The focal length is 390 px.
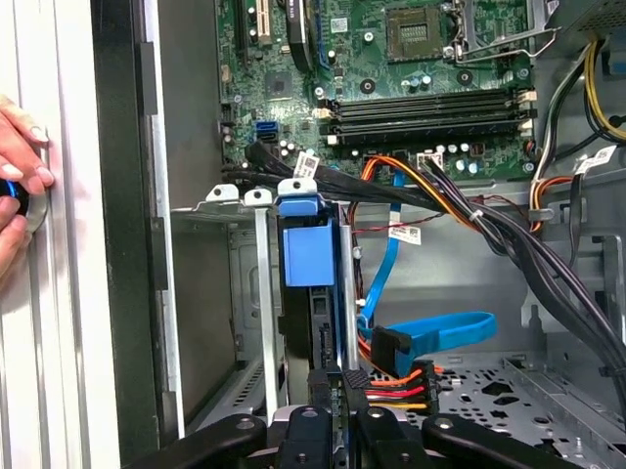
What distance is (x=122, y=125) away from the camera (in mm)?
163

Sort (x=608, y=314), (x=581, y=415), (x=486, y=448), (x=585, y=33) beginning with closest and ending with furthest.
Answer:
1. (x=486, y=448)
2. (x=581, y=415)
3. (x=585, y=33)
4. (x=608, y=314)

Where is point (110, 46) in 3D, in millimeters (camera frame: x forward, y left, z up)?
(163, 85, 82)

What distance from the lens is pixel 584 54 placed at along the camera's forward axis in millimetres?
282

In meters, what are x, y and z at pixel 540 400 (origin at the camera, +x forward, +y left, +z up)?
(0.241, -0.144, -0.101)

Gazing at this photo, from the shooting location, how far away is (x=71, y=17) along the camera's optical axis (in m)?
0.353

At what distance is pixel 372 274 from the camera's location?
32.6cm

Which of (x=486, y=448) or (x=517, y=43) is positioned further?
(x=517, y=43)

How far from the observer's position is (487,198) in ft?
0.998

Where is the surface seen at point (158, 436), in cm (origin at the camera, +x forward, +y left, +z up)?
(16.4, 6.4, -8.4)

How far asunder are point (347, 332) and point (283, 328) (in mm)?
30

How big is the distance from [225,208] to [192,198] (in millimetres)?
58

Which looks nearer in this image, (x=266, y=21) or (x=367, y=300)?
(x=367, y=300)

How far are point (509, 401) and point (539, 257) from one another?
100mm

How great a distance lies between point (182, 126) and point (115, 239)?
0.091 meters

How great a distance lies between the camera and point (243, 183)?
0.305m

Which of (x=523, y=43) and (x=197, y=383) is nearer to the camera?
(x=197, y=383)

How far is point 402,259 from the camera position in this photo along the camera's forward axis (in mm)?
325

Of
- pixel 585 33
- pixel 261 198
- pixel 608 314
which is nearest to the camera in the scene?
pixel 261 198

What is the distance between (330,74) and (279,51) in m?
0.046

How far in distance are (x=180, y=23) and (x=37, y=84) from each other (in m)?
0.209

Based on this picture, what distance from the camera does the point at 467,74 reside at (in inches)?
11.81

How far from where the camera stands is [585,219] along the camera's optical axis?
0.241 meters
